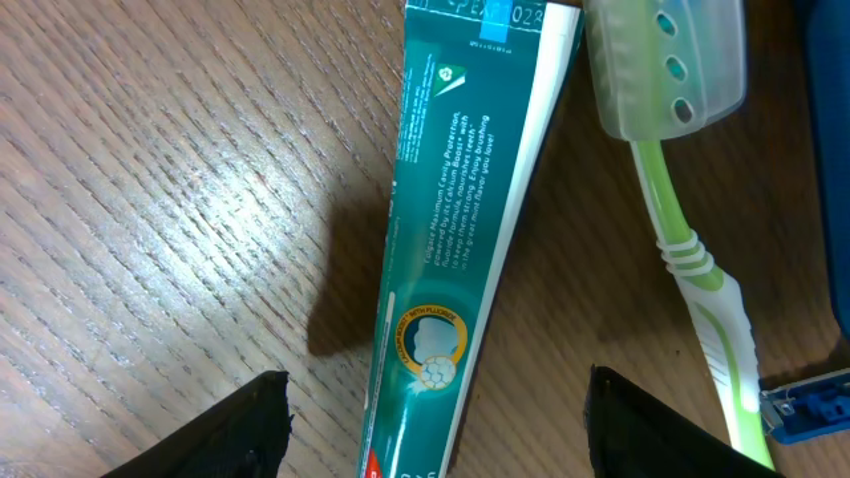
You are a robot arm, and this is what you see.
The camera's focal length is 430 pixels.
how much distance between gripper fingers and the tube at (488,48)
approximately 7.2 centimeters
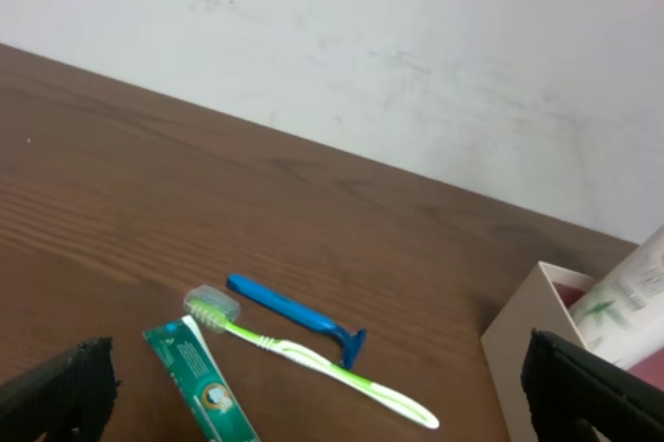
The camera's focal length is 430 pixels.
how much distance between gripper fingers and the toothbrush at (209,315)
approximately 21.4 centimeters
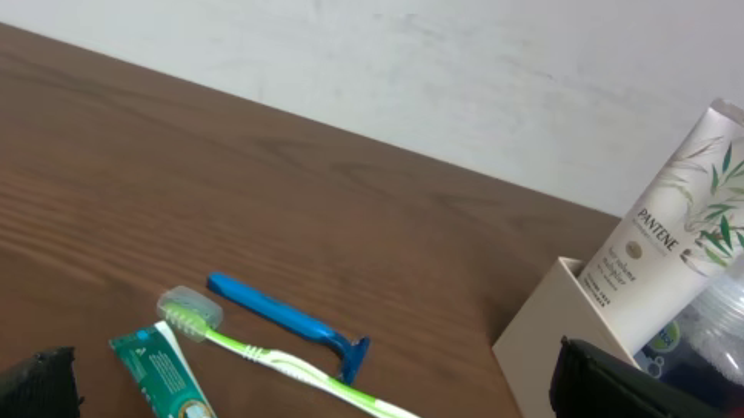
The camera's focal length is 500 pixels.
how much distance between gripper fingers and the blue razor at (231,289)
approximately 24.0 centimeters
